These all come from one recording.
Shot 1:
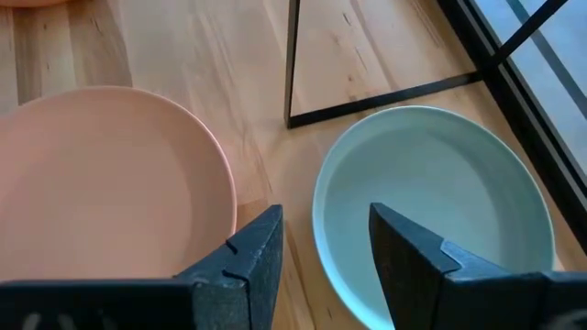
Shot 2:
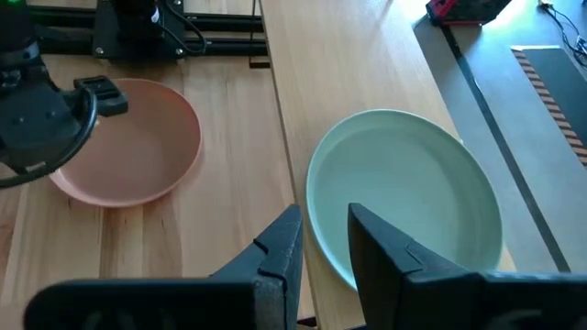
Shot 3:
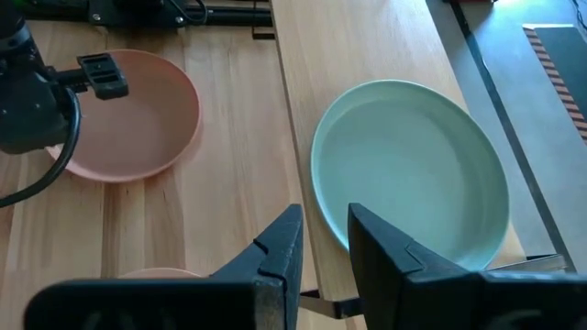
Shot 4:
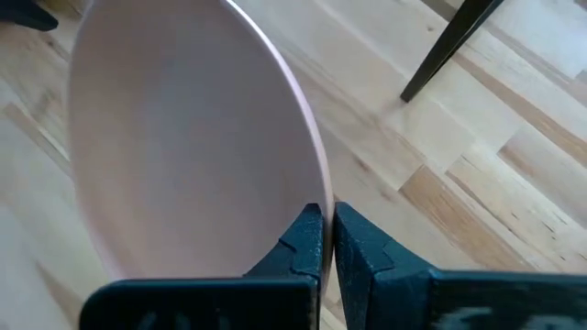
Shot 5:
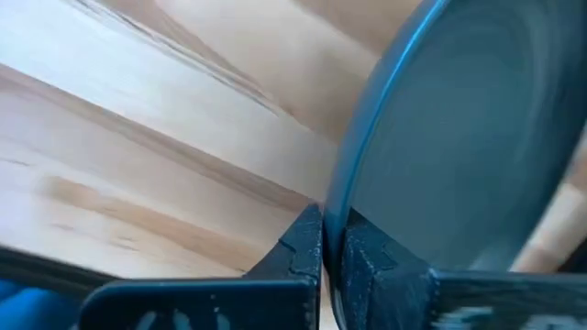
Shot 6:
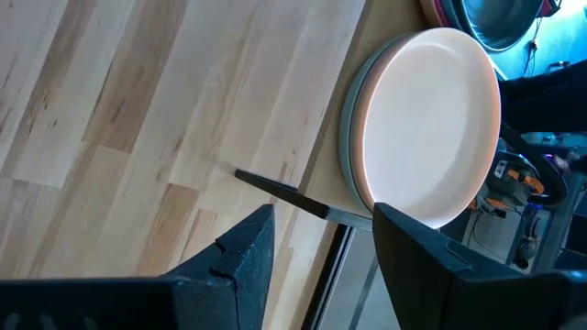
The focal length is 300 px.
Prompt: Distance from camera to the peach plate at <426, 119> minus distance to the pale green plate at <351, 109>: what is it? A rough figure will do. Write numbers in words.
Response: Five centimetres.

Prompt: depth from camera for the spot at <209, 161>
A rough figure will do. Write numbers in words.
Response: Thirty-five centimetres.

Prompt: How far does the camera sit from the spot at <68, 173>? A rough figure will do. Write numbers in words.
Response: Twenty-eight centimetres.

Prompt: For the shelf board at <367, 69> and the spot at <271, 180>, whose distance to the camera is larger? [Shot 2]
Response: The spot at <271, 180>.

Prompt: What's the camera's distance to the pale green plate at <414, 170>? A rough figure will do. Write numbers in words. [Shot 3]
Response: Twenty-eight centimetres.

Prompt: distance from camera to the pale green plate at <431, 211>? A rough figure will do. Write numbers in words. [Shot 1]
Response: Twenty-four centimetres.

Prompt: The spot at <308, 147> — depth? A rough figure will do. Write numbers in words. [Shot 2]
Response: Twenty-eight centimetres.

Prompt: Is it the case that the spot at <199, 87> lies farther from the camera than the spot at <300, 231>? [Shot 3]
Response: Yes.

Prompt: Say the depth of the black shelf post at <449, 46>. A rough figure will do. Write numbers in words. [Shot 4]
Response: Eighteen centimetres.

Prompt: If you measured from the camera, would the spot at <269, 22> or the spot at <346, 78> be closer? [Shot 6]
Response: The spot at <346, 78>.

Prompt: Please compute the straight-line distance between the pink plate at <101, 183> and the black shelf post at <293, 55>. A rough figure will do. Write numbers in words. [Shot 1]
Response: Eighteen centimetres.

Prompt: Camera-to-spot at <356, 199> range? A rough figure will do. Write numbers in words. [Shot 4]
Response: Thirty centimetres.

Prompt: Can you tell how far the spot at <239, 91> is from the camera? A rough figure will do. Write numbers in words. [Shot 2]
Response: Forty-seven centimetres.

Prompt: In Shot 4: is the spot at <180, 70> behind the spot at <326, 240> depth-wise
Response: Yes.

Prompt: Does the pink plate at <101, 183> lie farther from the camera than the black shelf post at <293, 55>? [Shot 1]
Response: Yes.

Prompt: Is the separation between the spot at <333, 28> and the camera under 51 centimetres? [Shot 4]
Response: Yes.

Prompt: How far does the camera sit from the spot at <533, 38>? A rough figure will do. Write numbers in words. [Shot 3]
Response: Two hundred three centimetres.

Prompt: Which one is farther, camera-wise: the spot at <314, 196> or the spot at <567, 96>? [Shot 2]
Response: The spot at <567, 96>.

